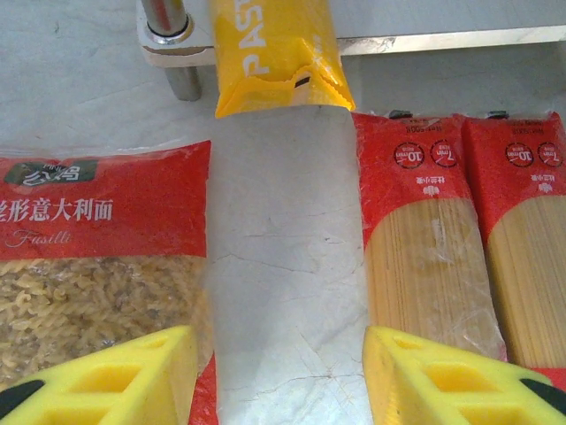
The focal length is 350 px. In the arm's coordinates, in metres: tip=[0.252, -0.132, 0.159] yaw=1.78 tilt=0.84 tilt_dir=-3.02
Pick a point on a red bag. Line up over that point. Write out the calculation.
Red bag: at (97, 212)
Going straight down, the gripper lands at: (259, 349)
Error right in the image ~ -0.097 m
Error up in the image ~ 0.075 m
Image right, in the arm's axes = (cos(yaw), sin(yaw)) = (cos(1.78), sin(1.78)) = (-0.208, 0.978)
Image up, in the arm's axes = (-sin(yaw), cos(yaw)) = (-0.978, -0.208)
Move = error right * image right + error up * image up = -0.097 * (-0.208, 0.978) + 0.075 * (-0.978, -0.208) = (-0.053, -0.110) m
Goal = tip + move = (0.252, -0.132) + (-0.053, -0.110) = (0.199, -0.242) m
Distance to move = sqrt((-0.053)**2 + (-0.110)**2) = 0.122 m
Lined up before moving (within 0.02 m)? 0.122 >= 0.02, so no
